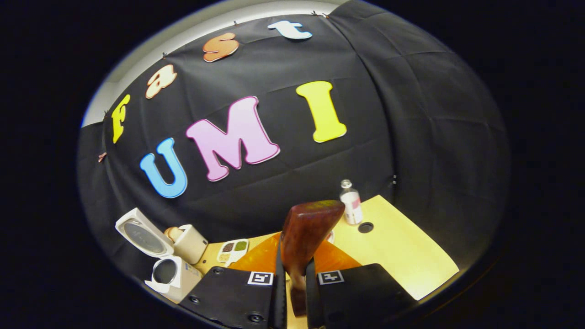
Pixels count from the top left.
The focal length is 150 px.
(1) closest to cam between the wooden spoon at pixel column 306, row 233 and the spot at column 243, row 124?
Solution: the wooden spoon at pixel column 306, row 233
(2) How distant is the wooden spoon at pixel column 306, row 233 from the spot at column 320, row 128?
Solution: 25.7 inches
(3) Check whether the distance from the camera to the spot at column 274, row 148 exceeds 60 inches. (yes/no)
Solution: no
(4) What is the distance between the camera and the spot at column 382, row 250?
Solution: 12.1 inches
(5) How far is the spot at column 382, row 250 to the spot at column 274, row 148?
Solution: 24.1 inches
(6) From the viewpoint of this shot, is the spot at column 206, row 227 under 20 inches away? (yes/no)
Solution: no
(7) Distance of the spot at column 275, row 97 from the lens?
Solution: 23.6 inches
(8) In this picture, how far from the camera is the spot at column 208, row 243?
Solution: 24.4 inches
